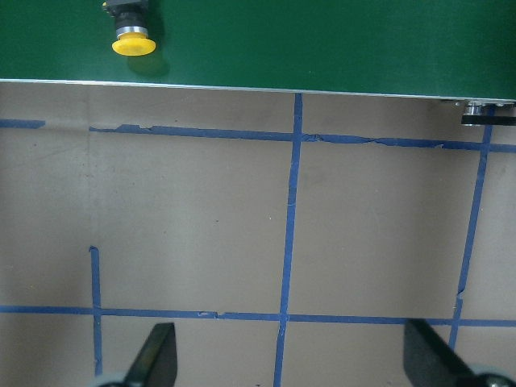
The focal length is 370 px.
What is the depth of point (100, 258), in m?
0.48
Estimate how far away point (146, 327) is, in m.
0.50
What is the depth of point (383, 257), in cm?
49.0
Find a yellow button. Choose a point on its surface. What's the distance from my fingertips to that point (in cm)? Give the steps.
Where the fingertips would meet: at (287, 328), depth: about 16.0 cm
Yellow button: at (131, 43), depth: about 34.3 cm
Ahead = object depth - fingertip depth = 34.3 - 16.0 = 18.3 cm
Right of the fingertips: about -12.9 cm
Down from the fingertips: about -19.5 cm
Total distance = sqrt(ahead^2 + right^2 + down^2) = sqrt(18.3^2 + (-12.9)^2 + (-19.5)^2) = 29.7 cm
